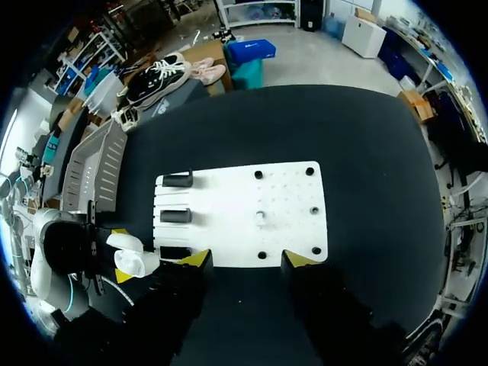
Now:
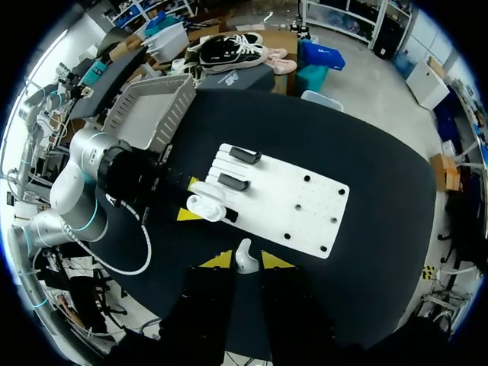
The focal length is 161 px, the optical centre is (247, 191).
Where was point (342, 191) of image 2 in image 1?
[311, 170]
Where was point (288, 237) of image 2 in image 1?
[264, 256]
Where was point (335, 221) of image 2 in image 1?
[316, 211]
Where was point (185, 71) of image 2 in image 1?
[122, 117]
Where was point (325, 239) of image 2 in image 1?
[314, 237]
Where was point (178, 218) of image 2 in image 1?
[118, 281]
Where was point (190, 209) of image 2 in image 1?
[120, 268]
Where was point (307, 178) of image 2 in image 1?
[258, 174]
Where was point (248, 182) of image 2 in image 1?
[188, 210]
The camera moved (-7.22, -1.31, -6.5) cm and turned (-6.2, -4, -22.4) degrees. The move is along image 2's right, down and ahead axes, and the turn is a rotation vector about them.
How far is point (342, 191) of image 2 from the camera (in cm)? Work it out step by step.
In image 1: (311, 170)
Lens distortion: too large to triangulate
Estimated depth ≈ 28.6 cm
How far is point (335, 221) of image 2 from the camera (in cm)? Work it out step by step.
In image 1: (316, 211)
Lens distortion: too large to triangulate
Estimated depth ≈ 28.5 cm
